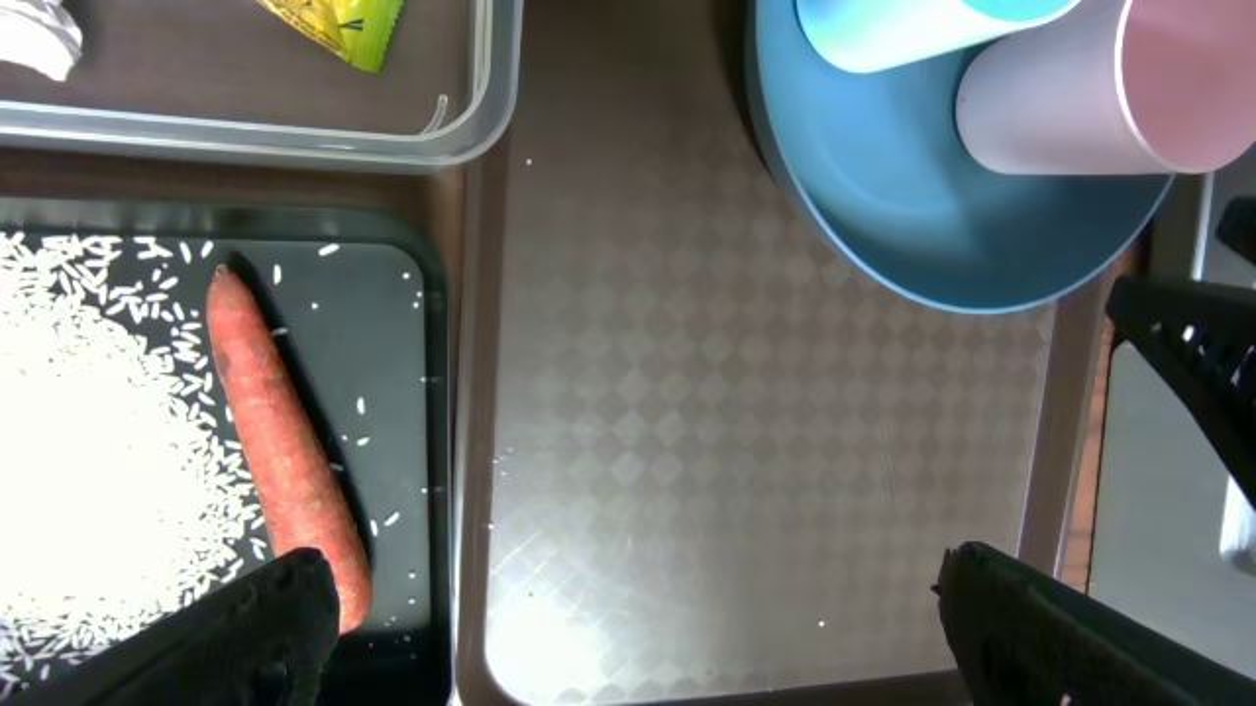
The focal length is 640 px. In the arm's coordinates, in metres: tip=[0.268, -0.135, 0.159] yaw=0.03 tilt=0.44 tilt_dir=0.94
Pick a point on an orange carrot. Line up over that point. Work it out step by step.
Orange carrot: at (299, 491)
Going straight down, the gripper lands at: (515, 391)
Error right in the image: about -0.075 m
Error up in the image: about -0.029 m
Image right, in the arm's axes = (cos(yaw), sin(yaw)) = (cos(0.03), sin(0.03)) = (1.000, 0.030)
Image up, in the arm's axes = (-sin(yaw), cos(yaw)) = (-0.030, 1.000)
Move = error right * image right + error up * image up = -0.075 * (1.000, 0.030) + (-0.029) * (-0.030, 1.000) = (-0.074, -0.031) m
Target = tip + move = (0.268, -0.135) + (-0.074, -0.031) = (0.194, -0.166) m
Distance to move = sqrt((-0.074)^2 + (-0.031)^2) = 0.080 m
Lined up already (within 0.02 m)? 0.080 >= 0.02, so no
